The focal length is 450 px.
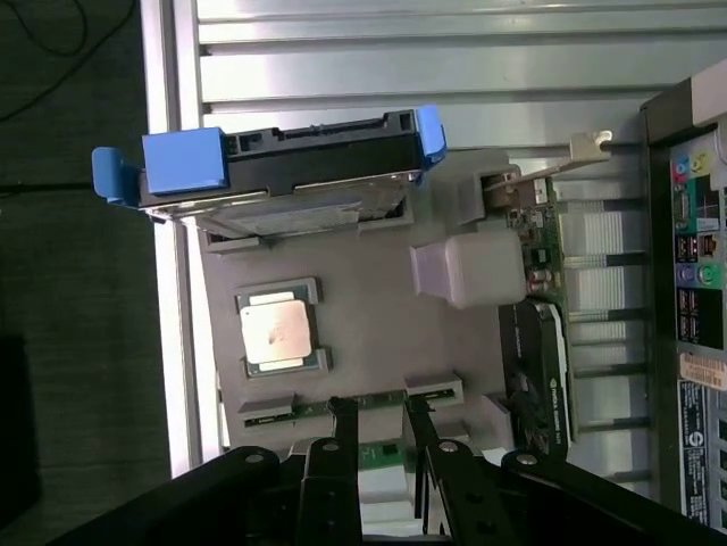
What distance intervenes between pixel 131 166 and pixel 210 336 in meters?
0.179

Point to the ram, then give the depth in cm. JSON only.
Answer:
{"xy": [366, 399], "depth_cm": 29.8}

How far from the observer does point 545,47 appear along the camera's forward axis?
0.317 metres

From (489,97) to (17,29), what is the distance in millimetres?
1364

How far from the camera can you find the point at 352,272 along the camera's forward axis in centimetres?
30.3

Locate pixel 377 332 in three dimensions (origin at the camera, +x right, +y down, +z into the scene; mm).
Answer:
(10, 37, 305)

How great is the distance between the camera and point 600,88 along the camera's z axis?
319 millimetres

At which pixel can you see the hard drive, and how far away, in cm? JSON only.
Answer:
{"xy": [277, 172], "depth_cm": 15.5}

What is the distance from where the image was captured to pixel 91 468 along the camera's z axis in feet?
3.774

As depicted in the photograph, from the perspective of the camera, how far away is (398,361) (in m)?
0.306

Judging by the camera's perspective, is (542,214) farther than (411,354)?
No

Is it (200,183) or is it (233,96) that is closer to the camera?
(200,183)

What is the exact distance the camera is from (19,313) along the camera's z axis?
3.740 feet

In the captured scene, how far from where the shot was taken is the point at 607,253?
0.321m

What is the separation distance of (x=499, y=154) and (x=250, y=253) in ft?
0.603

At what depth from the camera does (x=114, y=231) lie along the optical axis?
3.742ft

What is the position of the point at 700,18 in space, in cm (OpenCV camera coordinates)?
(24.3, -18.7, 31.9)

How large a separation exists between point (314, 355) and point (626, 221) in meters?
0.242

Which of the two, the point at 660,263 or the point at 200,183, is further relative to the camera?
the point at 660,263
